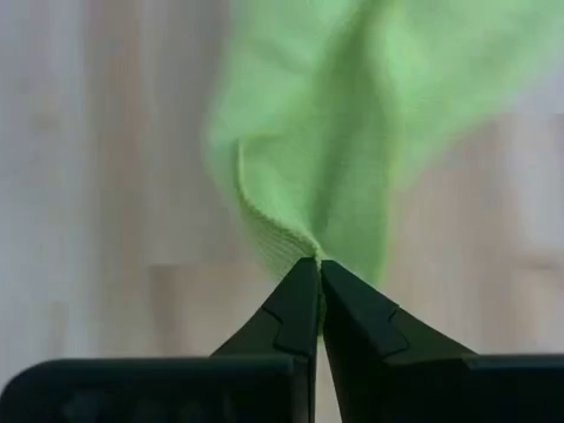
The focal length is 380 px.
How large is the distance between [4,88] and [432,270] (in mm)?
222

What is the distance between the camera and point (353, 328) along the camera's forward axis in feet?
0.243

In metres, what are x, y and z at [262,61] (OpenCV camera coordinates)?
(-0.009, -0.069, 0.177)

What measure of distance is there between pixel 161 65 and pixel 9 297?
0.426 feet

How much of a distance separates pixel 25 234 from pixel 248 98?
0.401 ft

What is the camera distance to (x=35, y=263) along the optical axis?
18.0cm

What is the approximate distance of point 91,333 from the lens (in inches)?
6.98

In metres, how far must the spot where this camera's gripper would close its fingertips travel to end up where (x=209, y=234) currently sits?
0.085

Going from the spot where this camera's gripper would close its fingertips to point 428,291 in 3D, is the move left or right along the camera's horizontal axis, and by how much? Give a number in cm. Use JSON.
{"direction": "right", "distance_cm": 5.4}

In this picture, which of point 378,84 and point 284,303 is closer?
point 284,303

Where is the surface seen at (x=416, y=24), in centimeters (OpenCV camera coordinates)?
(6.3, -8.8, 17.8)

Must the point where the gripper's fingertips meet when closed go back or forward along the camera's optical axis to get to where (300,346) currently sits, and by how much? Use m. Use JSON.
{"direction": "back", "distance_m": 0.048}

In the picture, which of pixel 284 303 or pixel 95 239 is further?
pixel 95 239

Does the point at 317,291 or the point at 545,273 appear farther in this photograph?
the point at 545,273

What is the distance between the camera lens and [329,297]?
8.9 centimetres

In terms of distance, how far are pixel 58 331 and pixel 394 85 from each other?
0.191 metres

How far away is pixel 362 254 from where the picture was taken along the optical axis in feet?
0.560

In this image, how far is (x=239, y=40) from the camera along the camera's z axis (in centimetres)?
18.5

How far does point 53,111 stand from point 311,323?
17.8 cm

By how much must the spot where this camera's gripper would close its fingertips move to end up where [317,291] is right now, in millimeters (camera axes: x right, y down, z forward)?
(-5, -1, -25)

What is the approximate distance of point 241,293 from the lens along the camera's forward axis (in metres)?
0.177

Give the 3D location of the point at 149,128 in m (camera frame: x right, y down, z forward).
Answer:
(-0.063, -0.039, 0.184)

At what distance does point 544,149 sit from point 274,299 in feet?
0.553

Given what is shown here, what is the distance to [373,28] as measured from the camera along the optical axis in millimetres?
174

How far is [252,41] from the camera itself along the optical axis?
182 mm
